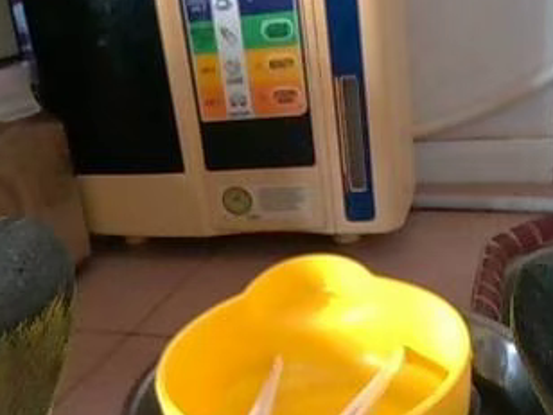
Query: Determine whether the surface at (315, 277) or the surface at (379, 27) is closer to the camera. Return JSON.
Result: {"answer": "surface at (315, 277)"}
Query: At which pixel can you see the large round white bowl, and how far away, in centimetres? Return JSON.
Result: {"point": null, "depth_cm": null}
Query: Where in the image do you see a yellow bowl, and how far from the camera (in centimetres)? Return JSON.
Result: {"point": [313, 396], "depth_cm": 29.1}
